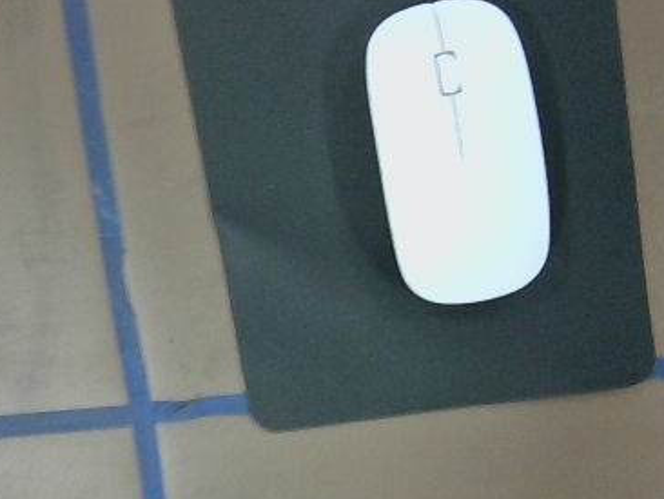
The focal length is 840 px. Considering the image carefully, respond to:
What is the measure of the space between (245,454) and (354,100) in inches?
5.88

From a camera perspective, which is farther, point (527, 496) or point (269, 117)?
point (527, 496)

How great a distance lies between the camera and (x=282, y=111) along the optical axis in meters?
0.322

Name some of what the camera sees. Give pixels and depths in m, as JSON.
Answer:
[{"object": "mouse", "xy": [461, 151], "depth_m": 0.301}]

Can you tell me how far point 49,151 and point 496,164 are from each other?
16.9 cm

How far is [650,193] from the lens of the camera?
1.074 ft

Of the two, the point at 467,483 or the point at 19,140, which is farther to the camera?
the point at 467,483

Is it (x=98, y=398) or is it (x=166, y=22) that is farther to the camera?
(x=98, y=398)

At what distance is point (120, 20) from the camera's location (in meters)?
0.317

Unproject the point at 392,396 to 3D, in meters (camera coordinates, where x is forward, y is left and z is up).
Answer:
(0.339, -0.024, -0.059)

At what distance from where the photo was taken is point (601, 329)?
0.334 meters

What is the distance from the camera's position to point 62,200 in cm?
32.7

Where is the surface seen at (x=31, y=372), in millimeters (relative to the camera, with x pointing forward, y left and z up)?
(338, 124, -51)

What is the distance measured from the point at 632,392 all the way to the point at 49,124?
0.827ft

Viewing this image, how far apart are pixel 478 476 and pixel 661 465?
0.240 ft

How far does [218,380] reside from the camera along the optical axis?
339 mm

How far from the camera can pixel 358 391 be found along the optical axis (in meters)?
0.338

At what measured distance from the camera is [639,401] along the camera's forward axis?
34.1cm
